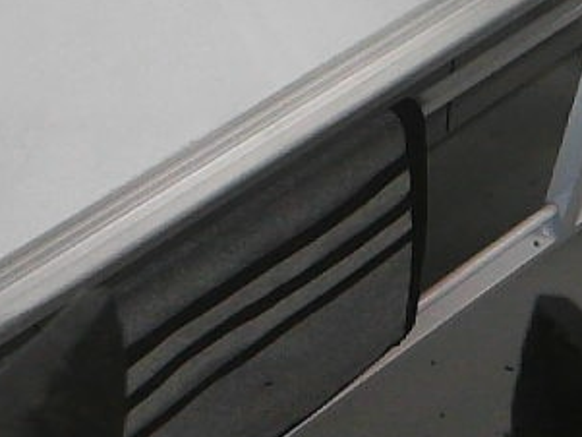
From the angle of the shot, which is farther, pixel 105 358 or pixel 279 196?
pixel 279 196

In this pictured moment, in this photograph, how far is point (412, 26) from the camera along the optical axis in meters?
0.311

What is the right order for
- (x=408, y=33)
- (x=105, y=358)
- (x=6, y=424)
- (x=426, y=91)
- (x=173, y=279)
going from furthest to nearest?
(x=426, y=91) > (x=173, y=279) > (x=408, y=33) > (x=105, y=358) > (x=6, y=424)

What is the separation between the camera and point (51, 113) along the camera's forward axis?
27.1 centimetres

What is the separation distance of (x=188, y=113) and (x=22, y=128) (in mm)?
49

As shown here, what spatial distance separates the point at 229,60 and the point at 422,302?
1.344 ft

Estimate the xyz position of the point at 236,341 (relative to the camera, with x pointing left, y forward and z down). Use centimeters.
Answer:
(2.6, 47.9, 5.9)

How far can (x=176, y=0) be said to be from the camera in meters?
0.273

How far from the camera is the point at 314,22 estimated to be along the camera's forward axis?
0.296 m

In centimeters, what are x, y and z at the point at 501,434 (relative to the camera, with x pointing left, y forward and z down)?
(-23.1, 108.2, 23.3)

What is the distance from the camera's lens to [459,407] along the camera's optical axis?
1099 millimetres

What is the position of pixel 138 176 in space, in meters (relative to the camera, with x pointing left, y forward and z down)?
(0.046, 0.292, -0.013)

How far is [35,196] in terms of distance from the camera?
28.0 centimetres

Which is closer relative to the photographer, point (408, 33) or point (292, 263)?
point (408, 33)

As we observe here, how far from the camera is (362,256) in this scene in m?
0.493

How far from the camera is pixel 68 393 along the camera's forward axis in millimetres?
93

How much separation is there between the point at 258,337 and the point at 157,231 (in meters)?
0.201

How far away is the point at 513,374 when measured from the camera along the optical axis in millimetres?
1112

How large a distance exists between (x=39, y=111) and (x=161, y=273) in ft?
0.467

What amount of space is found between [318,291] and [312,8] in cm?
22.3

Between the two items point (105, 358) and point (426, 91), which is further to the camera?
point (426, 91)

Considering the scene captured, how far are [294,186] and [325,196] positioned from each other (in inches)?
0.83

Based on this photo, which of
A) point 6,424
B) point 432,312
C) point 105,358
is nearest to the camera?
point 6,424
